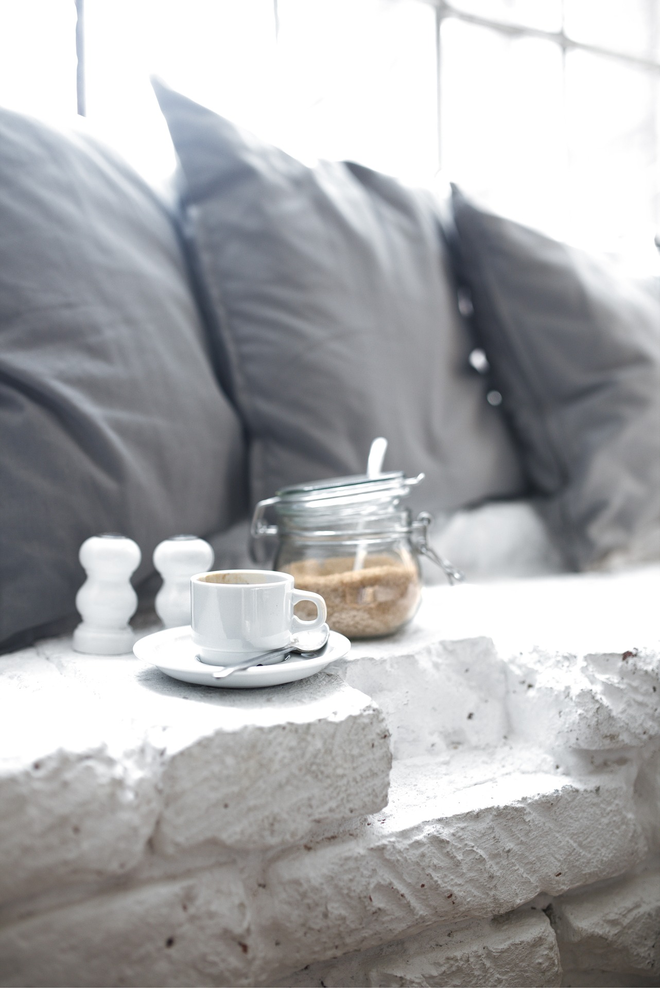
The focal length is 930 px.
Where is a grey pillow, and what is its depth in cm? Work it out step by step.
Pixel: (335, 317)
Edge pixels: (157, 83), (463, 504)
Apparent size = sqrt((463 - 157)^2 + (504 - 83)^2) = 520 px
Real size: about 47.2 cm
Distance = focal length * real size / apparent size = 930 * 47.2 / 520 = 84.4 cm
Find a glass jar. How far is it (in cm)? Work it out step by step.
Pixel: (353, 548)
Edge pixels: (278, 491), (418, 604)
Apparent size = sqrt((418 - 278)^2 + (604 - 491)^2) = 180 px
Real size: about 13.5 cm
Distance = focal length * real size / apparent size = 930 * 13.5 / 180 = 69.8 cm
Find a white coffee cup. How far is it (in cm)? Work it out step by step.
Pixel: (246, 614)
Edge pixels: (192, 621), (324, 602)
Apparent size = sqrt((324 - 192)^2 + (621 - 602)^2) = 133 px
Real size: about 8.1 cm
Distance = focal length * real size / apparent size = 930 * 8.1 / 133 = 56.6 cm
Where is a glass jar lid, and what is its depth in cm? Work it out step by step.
Pixel: (335, 500)
Edge pixels: (254, 516), (422, 478)
Apparent size = sqrt((422 - 254)^2 + (516 - 478)^2) = 172 px
Real size: about 13.0 cm
Distance = focal length * real size / apparent size = 930 * 13.0 / 172 = 70.3 cm
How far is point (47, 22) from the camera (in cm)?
96.6
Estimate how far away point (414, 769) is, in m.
0.630
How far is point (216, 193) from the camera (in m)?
0.834
